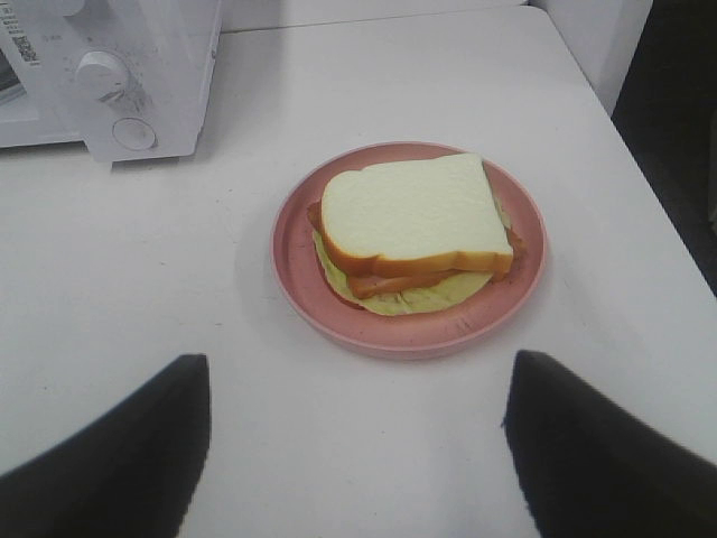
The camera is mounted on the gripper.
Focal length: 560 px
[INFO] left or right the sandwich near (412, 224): right
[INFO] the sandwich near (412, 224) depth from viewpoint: 402 mm
